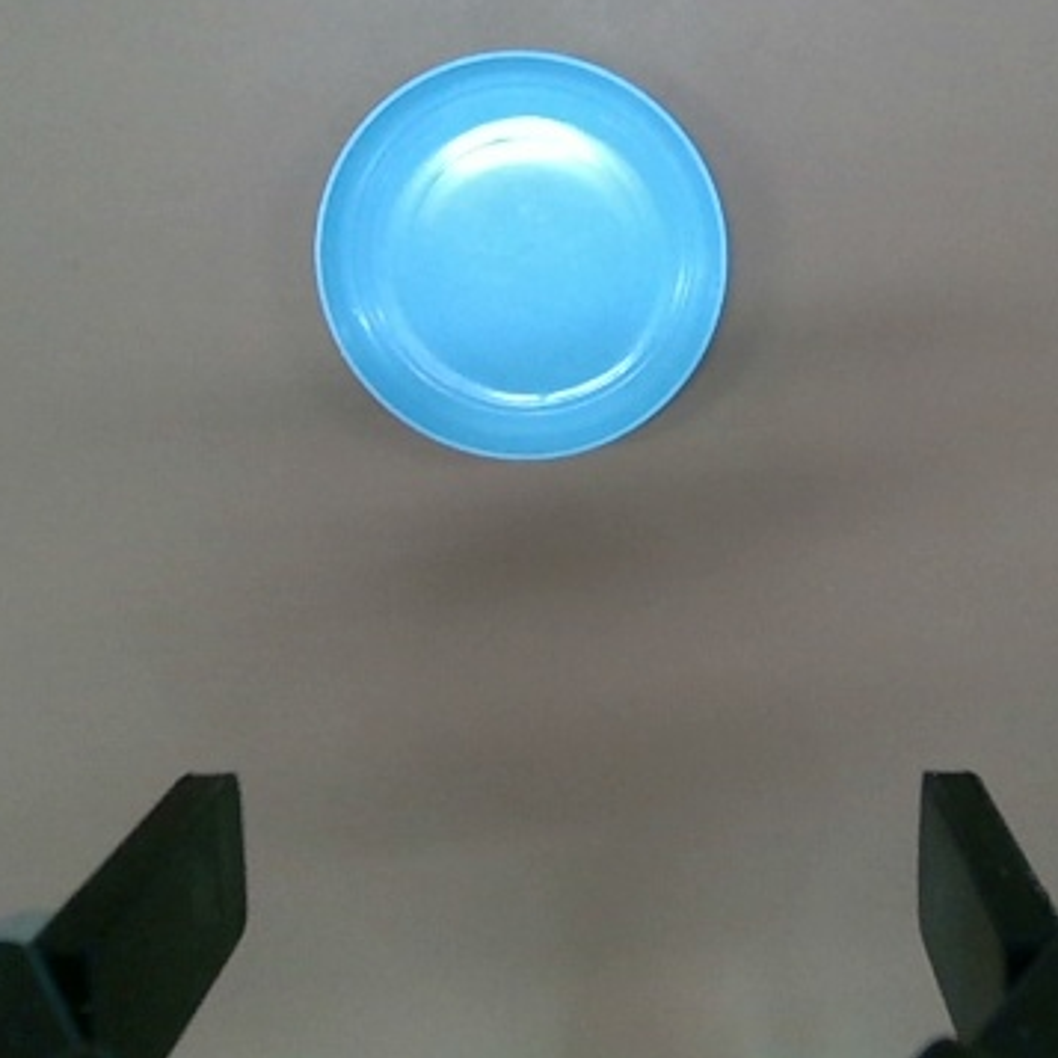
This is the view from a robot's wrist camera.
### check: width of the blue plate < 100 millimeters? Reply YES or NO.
NO

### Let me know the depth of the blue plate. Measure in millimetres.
571

